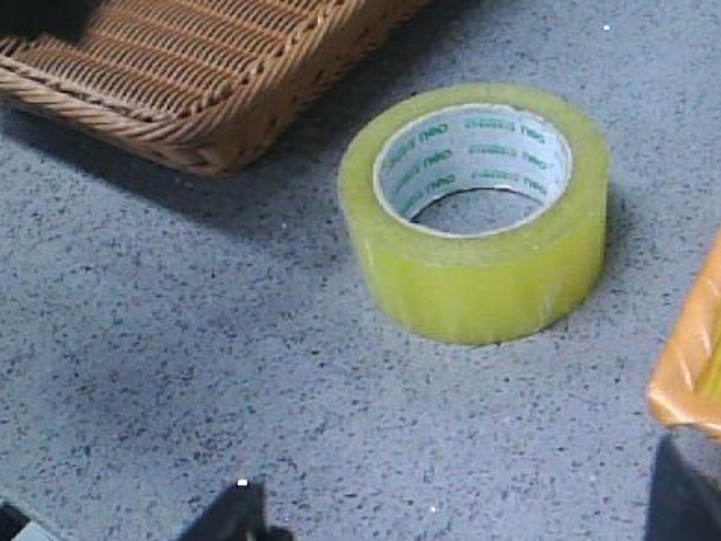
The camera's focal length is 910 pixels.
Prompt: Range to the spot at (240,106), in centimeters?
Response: Close to 40.1 centimeters.

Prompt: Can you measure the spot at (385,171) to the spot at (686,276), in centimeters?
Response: My estimate is 13.5 centimeters.

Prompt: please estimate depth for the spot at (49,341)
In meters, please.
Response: About 0.413 meters from the camera.

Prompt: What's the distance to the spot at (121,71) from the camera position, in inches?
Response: About 20.6 inches from the camera.

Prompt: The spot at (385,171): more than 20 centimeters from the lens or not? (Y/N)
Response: Y

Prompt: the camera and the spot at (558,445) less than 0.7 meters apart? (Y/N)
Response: Y

